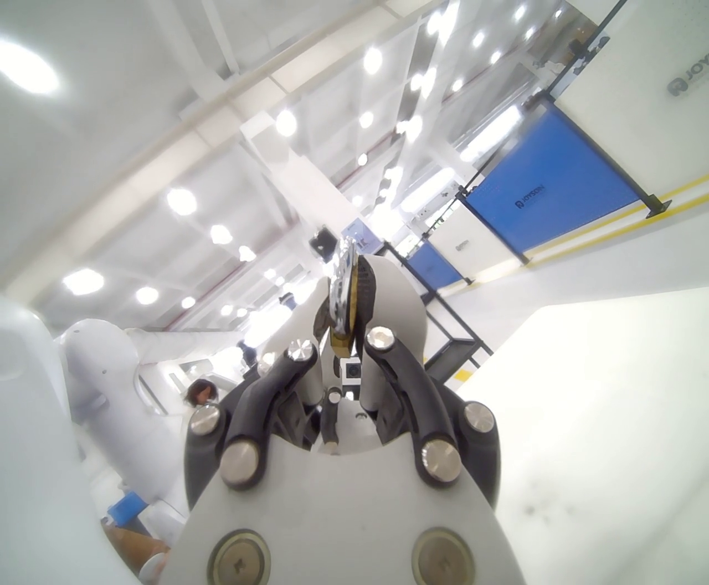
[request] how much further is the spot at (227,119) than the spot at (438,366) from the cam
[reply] By about 1.50 m.
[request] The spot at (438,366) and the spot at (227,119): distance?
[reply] Looks like 3.17 m.
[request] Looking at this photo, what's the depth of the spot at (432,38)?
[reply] Around 3.63 m.
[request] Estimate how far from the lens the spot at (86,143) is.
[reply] Somewhere near 2.38 m.
